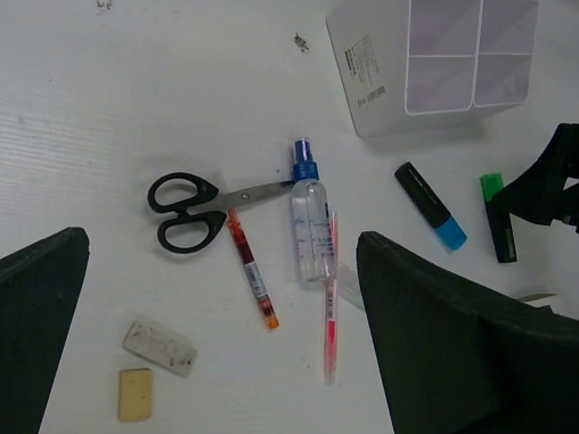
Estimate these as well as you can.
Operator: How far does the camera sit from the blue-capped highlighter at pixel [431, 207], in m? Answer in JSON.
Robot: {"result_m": 0.463}
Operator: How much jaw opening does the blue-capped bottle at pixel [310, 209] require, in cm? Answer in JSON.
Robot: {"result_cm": 3.1}
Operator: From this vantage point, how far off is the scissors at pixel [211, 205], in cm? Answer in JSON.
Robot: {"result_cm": 36.9}
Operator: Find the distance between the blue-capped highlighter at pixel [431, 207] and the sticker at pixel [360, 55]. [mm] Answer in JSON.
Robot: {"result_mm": 174}
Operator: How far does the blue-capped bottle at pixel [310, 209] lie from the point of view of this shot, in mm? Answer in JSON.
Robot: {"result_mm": 394}
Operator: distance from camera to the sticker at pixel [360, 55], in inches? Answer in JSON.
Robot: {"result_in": 17.3}
